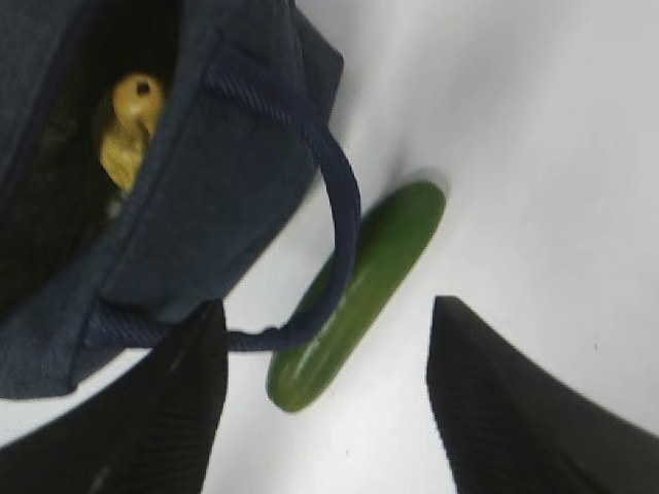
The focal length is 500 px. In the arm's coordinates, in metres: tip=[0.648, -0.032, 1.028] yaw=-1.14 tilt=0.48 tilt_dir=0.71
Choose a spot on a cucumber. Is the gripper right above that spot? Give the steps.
Cucumber: pixel (361, 292)
Where the gripper would land: (366, 278)
Gap right in the image ~ -0.002 m
Gap up in the image ~ -0.009 m
Image right, in the arm's axes = (cos(yaw), sin(yaw)) = (cos(-1.14), sin(-1.14)) = (0.418, -0.909)
Image up, in the arm's axes = (-sin(yaw), cos(yaw)) = (0.909, 0.418)
Move = gap right * image right + gap up * image up = -0.002 * (0.418, -0.909) + (-0.009) * (0.909, 0.418) = (-0.009, -0.002) m
Target = tip + move = (0.648, -0.032) + (-0.009, -0.002) = (0.639, -0.034) m
Distance to move = sqrt((-0.009)**2 + (-0.002)**2) = 0.009 m
Lined up (within 0.02 m)? 0.009 < 0.02, so yes
